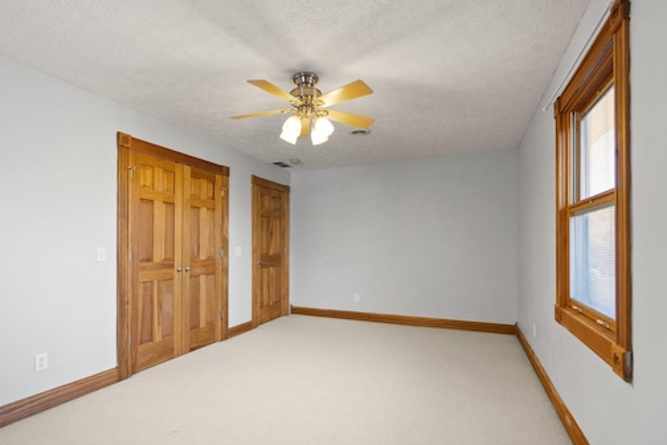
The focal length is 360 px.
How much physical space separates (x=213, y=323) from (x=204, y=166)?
1881mm

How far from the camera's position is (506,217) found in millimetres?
5003

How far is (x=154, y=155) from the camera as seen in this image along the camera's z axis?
3499mm

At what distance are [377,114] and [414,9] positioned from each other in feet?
5.06

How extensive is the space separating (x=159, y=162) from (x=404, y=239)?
3.48 metres

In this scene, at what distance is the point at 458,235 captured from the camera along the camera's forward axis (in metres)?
5.20

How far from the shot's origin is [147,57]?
2433 millimetres

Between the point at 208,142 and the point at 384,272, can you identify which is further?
the point at 384,272

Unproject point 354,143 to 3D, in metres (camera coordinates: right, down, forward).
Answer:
(0.24, -0.96, 4.56)

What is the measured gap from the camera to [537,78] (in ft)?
9.38

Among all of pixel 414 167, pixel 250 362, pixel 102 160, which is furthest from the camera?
pixel 414 167

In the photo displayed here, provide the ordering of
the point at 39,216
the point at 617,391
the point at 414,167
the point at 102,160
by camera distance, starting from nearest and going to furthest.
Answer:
1. the point at 617,391
2. the point at 39,216
3. the point at 102,160
4. the point at 414,167

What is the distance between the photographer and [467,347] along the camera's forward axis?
4.19 meters

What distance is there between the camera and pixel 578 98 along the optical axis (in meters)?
2.28

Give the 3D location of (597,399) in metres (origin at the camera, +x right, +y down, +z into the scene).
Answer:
(1.30, 0.88, 1.82)

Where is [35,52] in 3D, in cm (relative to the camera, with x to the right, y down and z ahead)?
(-196, -111, 234)

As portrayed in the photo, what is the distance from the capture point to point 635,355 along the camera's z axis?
1432mm

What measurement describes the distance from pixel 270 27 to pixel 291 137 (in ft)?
2.48

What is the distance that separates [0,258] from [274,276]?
3622mm

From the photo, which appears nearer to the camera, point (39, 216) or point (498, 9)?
point (498, 9)

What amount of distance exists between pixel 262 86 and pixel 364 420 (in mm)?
2270

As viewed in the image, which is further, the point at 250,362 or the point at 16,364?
the point at 250,362

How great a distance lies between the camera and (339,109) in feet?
11.1
